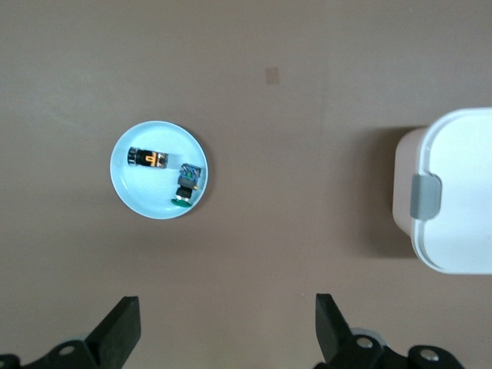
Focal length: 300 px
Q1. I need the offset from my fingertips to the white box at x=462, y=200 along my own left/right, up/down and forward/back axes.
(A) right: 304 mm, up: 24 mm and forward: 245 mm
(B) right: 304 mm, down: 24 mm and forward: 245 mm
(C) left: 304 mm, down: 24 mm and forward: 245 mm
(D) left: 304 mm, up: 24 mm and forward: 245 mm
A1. (A)

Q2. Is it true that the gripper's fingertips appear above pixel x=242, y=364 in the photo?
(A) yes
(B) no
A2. (A)

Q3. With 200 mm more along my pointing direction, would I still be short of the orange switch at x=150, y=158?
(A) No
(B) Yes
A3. (B)

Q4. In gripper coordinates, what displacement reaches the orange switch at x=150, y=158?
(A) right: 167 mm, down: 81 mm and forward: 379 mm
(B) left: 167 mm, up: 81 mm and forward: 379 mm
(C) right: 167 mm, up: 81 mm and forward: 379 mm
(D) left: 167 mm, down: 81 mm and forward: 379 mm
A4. (B)

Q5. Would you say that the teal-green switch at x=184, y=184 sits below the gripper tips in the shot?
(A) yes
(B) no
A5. (B)

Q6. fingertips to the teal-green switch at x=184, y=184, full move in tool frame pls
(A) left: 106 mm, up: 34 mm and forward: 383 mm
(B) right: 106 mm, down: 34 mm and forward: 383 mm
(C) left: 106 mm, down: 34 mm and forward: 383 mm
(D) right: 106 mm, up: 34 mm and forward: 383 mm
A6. (A)

